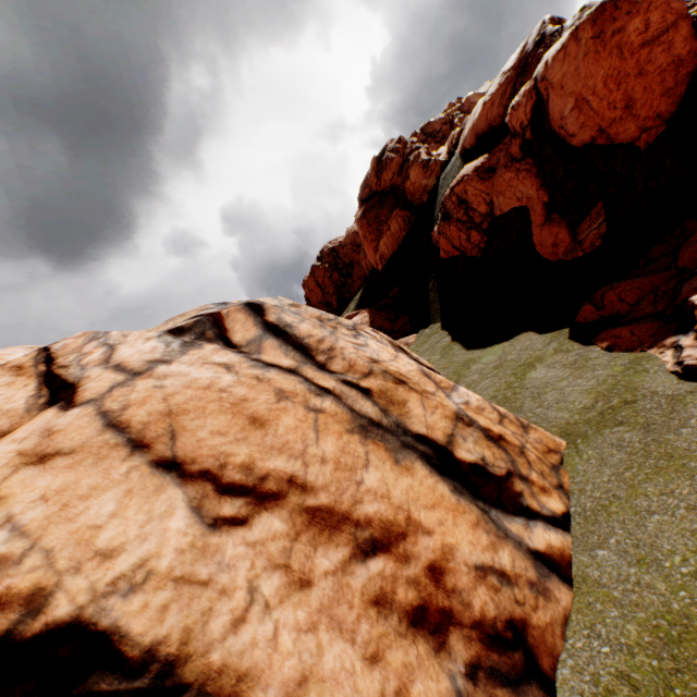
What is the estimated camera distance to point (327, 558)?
4.13 meters

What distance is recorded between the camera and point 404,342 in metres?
22.1

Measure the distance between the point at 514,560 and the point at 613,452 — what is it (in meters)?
3.47

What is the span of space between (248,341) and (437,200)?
81.5 feet

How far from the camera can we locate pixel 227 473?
438 centimetres

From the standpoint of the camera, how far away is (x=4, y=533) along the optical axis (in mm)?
3018

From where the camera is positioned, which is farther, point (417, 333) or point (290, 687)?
point (417, 333)

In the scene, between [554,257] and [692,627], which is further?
[554,257]

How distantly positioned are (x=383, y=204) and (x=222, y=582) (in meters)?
36.8

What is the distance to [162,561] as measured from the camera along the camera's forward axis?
3289mm

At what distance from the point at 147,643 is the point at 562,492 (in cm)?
687

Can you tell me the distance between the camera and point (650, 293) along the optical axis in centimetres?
1014

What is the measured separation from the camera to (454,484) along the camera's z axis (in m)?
5.75

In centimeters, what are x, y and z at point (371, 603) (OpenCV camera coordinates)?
(27, 290, 395)

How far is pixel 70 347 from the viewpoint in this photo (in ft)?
19.5

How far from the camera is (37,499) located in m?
3.32

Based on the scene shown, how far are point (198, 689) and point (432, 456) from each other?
430 centimetres

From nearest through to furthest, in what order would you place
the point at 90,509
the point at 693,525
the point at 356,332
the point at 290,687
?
the point at 290,687 → the point at 90,509 → the point at 693,525 → the point at 356,332

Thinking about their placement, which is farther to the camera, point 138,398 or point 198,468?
point 138,398

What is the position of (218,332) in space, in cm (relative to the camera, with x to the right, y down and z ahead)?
(-248, -30, 664)

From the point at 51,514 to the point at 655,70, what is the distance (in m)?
18.8

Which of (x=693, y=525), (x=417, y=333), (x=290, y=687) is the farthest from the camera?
(x=417, y=333)

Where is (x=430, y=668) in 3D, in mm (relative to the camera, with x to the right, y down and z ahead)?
(873, 3395, 3701)
